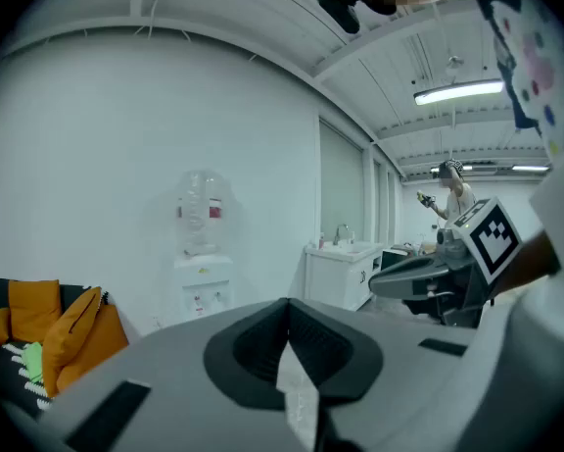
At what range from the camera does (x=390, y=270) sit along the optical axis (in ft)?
0.615

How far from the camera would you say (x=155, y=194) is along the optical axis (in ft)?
2.403

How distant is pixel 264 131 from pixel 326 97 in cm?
138.9

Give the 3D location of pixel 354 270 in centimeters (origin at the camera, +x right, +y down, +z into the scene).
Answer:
(64.0, 38.9, 118.9)

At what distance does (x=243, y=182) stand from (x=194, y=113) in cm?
64.2

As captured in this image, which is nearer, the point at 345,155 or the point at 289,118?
the point at 289,118

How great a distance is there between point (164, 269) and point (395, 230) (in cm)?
487.7

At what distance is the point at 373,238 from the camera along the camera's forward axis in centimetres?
264.2

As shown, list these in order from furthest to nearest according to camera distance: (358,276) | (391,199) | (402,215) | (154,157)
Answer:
(402,215) > (391,199) > (358,276) > (154,157)

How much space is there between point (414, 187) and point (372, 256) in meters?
4.792

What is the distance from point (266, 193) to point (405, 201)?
5.429m

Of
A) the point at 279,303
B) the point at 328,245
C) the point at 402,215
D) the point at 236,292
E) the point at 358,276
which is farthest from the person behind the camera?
the point at 402,215

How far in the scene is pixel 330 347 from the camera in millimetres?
61

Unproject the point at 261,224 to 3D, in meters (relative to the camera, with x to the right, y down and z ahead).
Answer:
(-0.162, -0.016, 1.180)

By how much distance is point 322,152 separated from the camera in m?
1.870

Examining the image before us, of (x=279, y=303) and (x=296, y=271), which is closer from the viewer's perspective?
(x=279, y=303)

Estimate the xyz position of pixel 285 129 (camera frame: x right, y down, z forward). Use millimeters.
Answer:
(31, -937, 1288)

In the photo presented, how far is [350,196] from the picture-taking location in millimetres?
2316

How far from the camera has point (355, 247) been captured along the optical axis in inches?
69.10

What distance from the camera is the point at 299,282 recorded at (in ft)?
4.715

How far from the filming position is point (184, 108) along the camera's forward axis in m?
0.771

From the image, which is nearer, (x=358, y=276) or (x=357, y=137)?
(x=358, y=276)

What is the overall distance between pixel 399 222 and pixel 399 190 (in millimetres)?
1035
